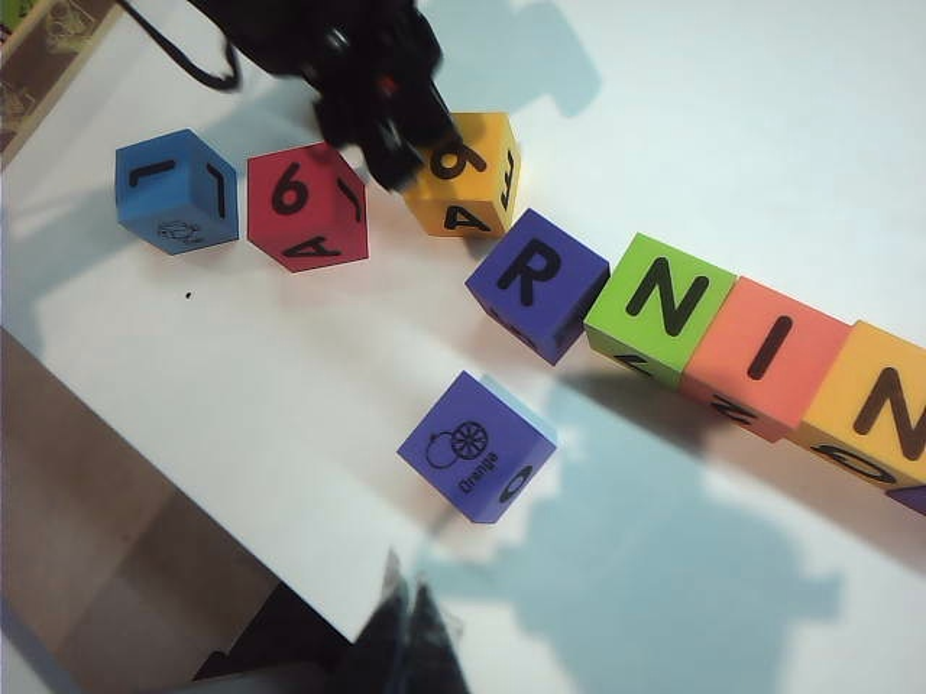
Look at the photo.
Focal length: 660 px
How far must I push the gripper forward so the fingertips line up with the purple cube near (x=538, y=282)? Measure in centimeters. 23.2 centimeters
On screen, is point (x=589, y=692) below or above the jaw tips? below
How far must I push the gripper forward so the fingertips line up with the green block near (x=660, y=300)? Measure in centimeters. 21.4 centimeters
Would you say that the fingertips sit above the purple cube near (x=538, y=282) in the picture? nope
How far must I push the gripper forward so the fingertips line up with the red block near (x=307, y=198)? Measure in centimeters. 29.5 centimeters
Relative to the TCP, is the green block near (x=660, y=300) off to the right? yep
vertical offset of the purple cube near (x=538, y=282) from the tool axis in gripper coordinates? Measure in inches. down by 2.4 inches
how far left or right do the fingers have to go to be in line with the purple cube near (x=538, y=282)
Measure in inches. right by 1.5 inches
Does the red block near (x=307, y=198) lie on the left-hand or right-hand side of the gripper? left
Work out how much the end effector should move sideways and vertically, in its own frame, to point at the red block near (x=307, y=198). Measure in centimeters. left by 9.0 centimeters and down by 4.2 centimeters
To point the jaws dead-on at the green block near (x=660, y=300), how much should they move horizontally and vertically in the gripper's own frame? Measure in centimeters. right by 9.3 centimeters and down by 6.2 centimeters
